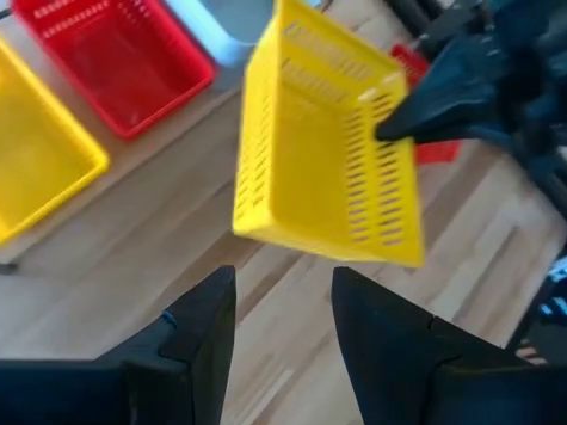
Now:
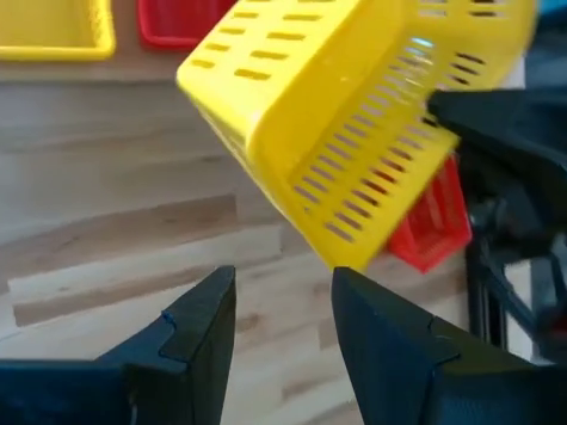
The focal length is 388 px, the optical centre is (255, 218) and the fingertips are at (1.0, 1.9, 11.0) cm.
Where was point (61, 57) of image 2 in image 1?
[77, 189]
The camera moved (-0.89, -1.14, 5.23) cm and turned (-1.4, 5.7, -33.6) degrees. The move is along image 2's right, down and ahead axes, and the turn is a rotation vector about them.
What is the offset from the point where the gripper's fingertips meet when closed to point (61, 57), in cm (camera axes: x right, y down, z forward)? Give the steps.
Same point in image 1: (77, 189)
Lens distortion: small, but the parallax is too slight for a reliable depth
Depth ≈ 25.9 cm
Right of the camera ≈ -13.1 cm
Down from the camera ≈ -10.9 cm
Offset = (right, down, depth) − fingertips = (-13.1, -10.9, 25.9) − (1.0, 1.9, 11.0) = (-14.1, -12.8, 14.9) cm
Would closing now pinch that exact spot? no
